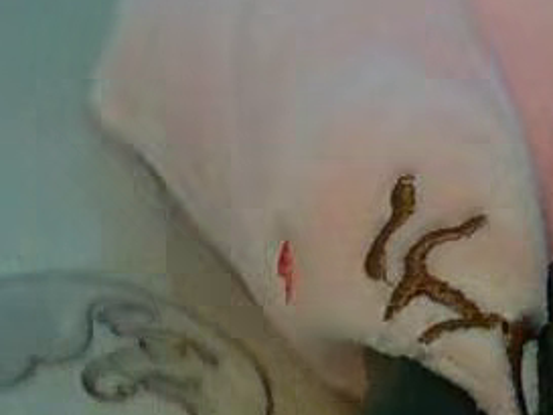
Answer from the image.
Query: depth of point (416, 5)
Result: 0.112 metres
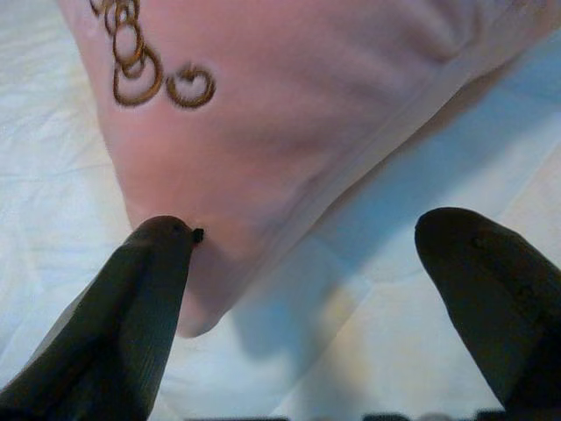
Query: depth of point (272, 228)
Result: 0.105 metres
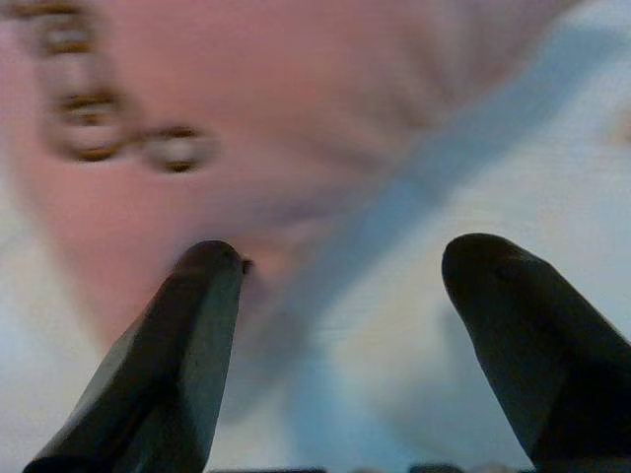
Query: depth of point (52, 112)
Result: 0.087 metres
